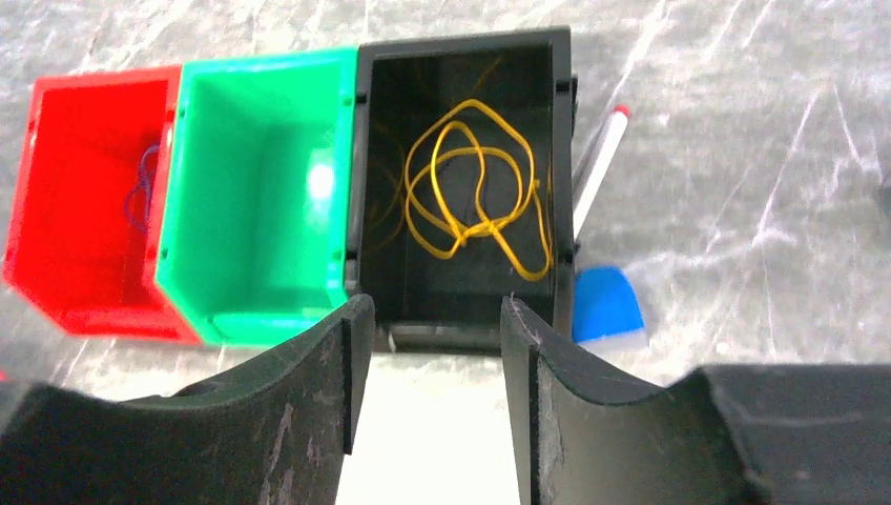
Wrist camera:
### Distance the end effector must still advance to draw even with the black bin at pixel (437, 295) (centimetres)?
approximately 9.5 cm

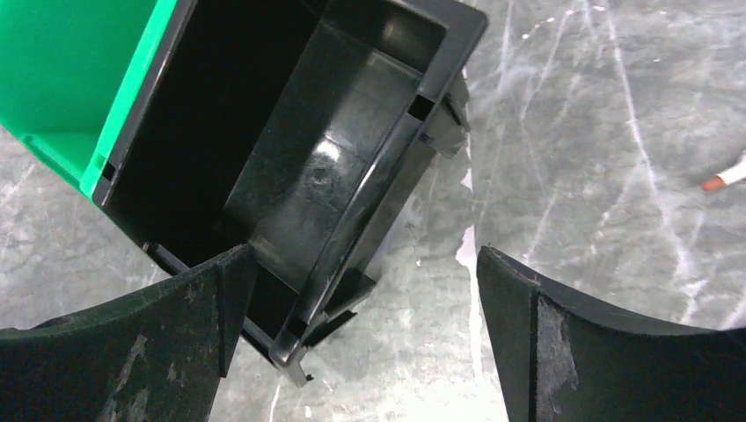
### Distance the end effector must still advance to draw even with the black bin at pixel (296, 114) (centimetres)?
approximately 10.7 cm

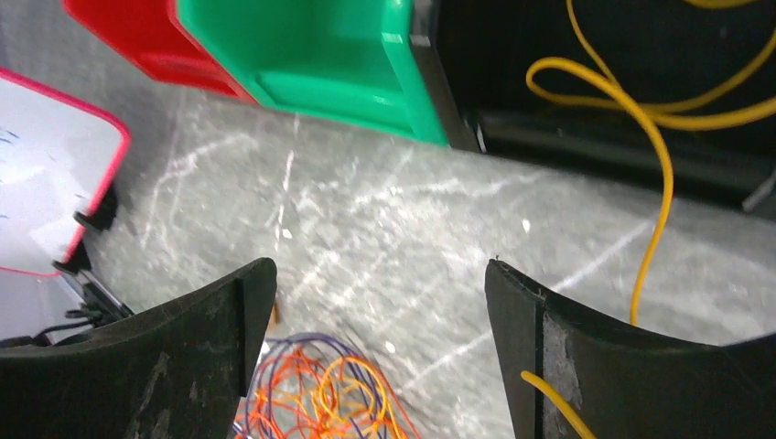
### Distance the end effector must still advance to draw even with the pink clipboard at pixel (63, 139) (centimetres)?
approximately 16.9 cm

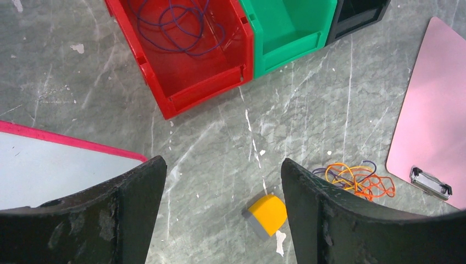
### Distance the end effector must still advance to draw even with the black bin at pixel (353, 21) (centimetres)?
approximately 25.9 cm

